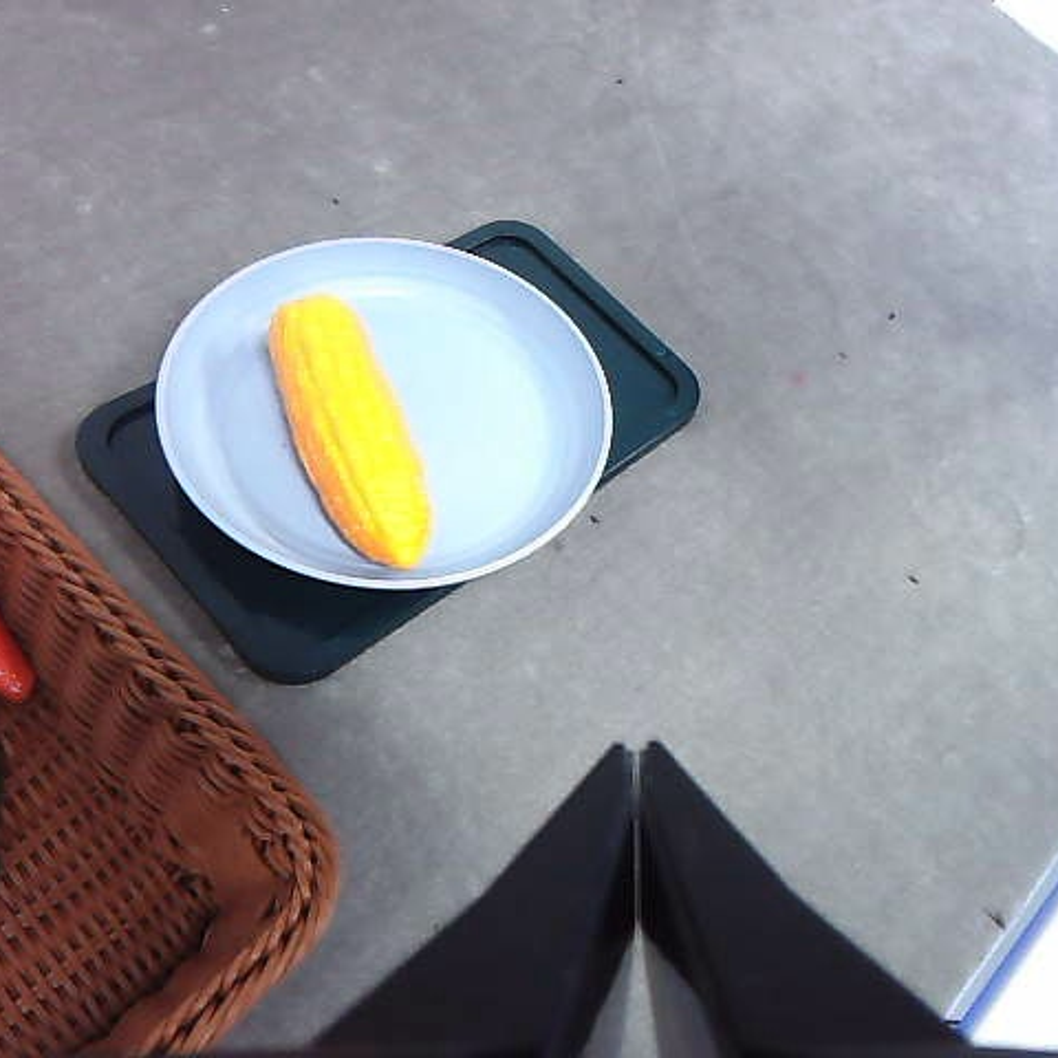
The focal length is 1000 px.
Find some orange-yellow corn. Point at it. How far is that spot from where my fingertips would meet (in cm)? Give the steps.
Where the fingertips would meet: at (646, 770), depth: about 12.3 cm
Orange-yellow corn: at (351, 426), depth: about 44.4 cm
Ahead = object depth - fingertip depth = 44.4 - 12.3 = 32.1 cm
Right of the fingertips: about -12.8 cm
Down from the fingertips: about -7.6 cm
Straight-line distance = sqrt(ahead^2 + right^2 + down^2) = sqrt(32.1^2 + (-12.8)^2 + (-7.6)^2) = 35.4 cm
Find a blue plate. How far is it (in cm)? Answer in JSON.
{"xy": [501, 417], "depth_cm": 50.6}
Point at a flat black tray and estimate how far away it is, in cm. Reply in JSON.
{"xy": [228, 587], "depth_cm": 42.5}
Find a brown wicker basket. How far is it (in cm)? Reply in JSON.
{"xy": [117, 838], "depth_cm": 35.8}
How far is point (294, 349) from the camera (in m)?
0.46
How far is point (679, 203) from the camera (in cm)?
63.7
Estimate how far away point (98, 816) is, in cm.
36.0
